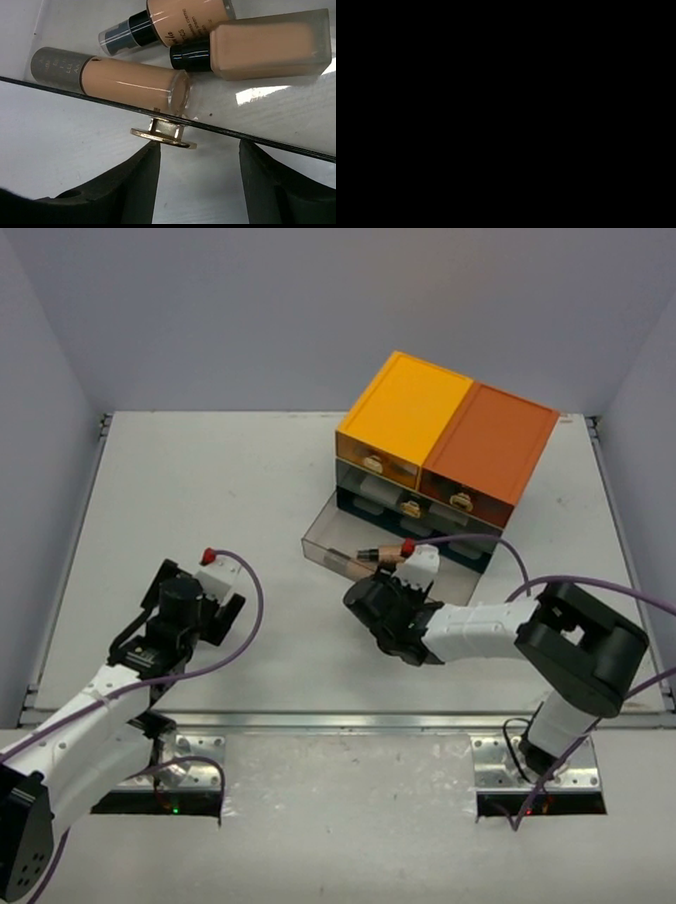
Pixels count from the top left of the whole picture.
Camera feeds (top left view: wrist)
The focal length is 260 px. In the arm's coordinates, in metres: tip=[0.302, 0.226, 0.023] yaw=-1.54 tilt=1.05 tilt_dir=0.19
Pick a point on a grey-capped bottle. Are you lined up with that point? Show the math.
Grey-capped bottle: pixel (121, 80)
Where the gripper would land if lowered vertically: (213, 150)
Offset right in the image ≈ -0.055 m
Offset up in the image ≈ 0.046 m
Image right, in the arm's axes = (cos(yaw), sin(yaw)) = (cos(-1.54), sin(-1.54)) = (0.031, -1.000)
Image up, in the arm's axes = (-sin(yaw), cos(yaw)) = (1.000, 0.031)
Move = offset right × image right + offset up × image up = -0.055 × (0.031, -1.000) + 0.046 × (1.000, 0.031) = (0.044, 0.056) m
New position = tip + move = (0.302, 0.226) + (0.044, 0.056) = (0.346, 0.282) m
Distance to move = √(0.044² + 0.056²) = 0.071 m
Lined up (within 0.02 m)? 0.071 ≥ 0.02, so no
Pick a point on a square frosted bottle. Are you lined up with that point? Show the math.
Square frosted bottle: pixel (272, 47)
Where the gripper would land if lowered vertically: (213, 150)
Offset right in the image ≈ 0.044 m
Offset up in the image ≈ 0.058 m
Image right, in the arm's axes = (cos(yaw), sin(yaw)) = (cos(-1.54), sin(-1.54)) = (0.031, -1.000)
Image up, in the arm's axes = (-sin(yaw), cos(yaw)) = (1.000, 0.031)
Move = offset right × image right + offset up × image up = 0.044 × (0.031, -1.000) + 0.058 × (1.000, 0.031) = (0.059, -0.042) m
New position = tip + move = (0.302, 0.226) + (0.059, -0.042) = (0.361, 0.184) m
Distance to move = √(0.059² + (-0.042)²) = 0.072 m
Lined up (within 0.02 m)? 0.072 ≥ 0.02, so no
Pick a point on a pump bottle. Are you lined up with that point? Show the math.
Pump bottle: pixel (180, 4)
Where the gripper would land if lowered vertically: (213, 150)
Offset right in the image ≈ -0.010 m
Offset up in the image ≈ 0.089 m
Image right, in the arm's axes = (cos(yaw), sin(yaw)) = (cos(-1.54), sin(-1.54)) = (0.031, -1.000)
Image up, in the arm's axes = (-sin(yaw), cos(yaw)) = (1.000, 0.031)
Move = offset right × image right + offset up × image up = -0.010 × (0.031, -1.000) + 0.089 × (1.000, 0.031) = (0.089, 0.013) m
New position = tip + move = (0.302, 0.226) + (0.089, 0.013) = (0.391, 0.239) m
Distance to move = √(0.089² + 0.013²) = 0.090 m
Lined up (within 0.02 m)? 0.090 ≥ 0.02, so no
